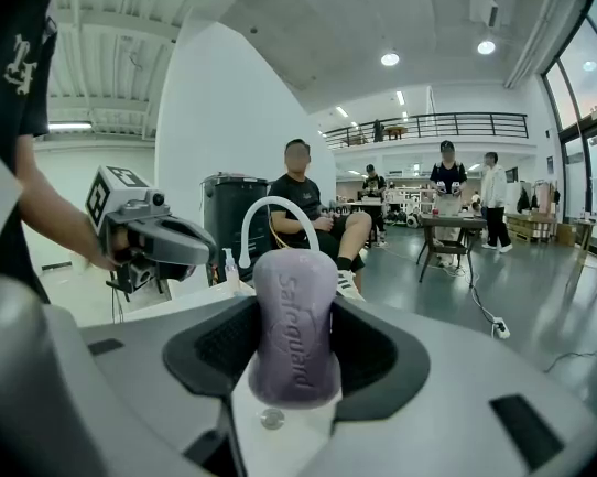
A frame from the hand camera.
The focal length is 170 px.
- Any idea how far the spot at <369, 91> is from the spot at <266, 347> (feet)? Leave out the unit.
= 23.7
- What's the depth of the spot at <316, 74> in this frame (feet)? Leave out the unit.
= 13.8
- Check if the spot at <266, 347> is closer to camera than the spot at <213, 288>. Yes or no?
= Yes
